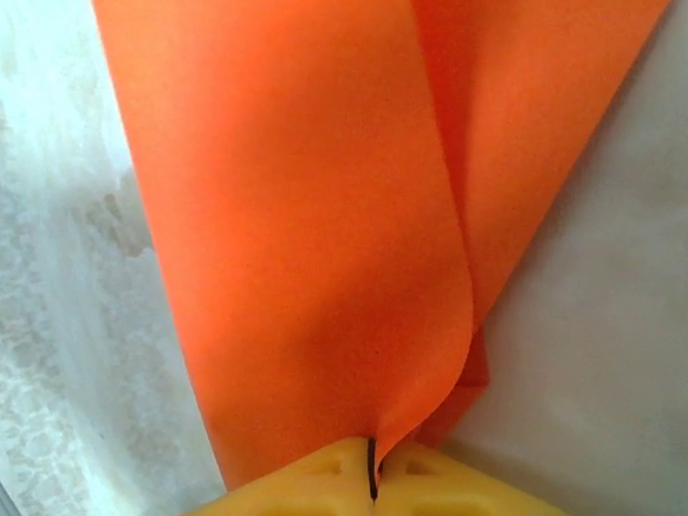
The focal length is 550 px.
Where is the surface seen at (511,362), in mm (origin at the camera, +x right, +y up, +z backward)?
(25, -15, -79)

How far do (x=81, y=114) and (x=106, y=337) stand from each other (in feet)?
0.27

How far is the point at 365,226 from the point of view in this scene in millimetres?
88

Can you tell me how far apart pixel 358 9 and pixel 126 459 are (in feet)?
0.69

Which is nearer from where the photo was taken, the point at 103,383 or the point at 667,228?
the point at 667,228

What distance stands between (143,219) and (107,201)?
26mm

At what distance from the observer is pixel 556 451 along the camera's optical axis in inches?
3.00

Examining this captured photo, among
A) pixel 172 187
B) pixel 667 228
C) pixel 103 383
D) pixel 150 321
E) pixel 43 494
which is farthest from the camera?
pixel 43 494

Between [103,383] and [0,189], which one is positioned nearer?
[103,383]

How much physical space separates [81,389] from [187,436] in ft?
0.35

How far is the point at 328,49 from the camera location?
0.279ft

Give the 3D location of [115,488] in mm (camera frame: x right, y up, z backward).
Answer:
(-103, -104, -249)

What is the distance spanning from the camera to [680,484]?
2.53 inches

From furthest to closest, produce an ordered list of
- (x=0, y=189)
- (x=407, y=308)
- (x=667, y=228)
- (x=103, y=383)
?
(x=0, y=189)
(x=103, y=383)
(x=407, y=308)
(x=667, y=228)

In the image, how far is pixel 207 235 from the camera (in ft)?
0.38

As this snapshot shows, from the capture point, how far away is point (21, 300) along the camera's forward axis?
0.30 meters

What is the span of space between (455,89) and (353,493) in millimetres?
55

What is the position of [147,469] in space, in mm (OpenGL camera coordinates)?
(-75, -81, -210)

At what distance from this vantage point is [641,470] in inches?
2.67

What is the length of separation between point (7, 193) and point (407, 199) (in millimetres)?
260

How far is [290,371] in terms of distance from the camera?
10.9 cm

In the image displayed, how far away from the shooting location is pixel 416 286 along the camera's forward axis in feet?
0.28

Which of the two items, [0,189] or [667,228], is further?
[0,189]
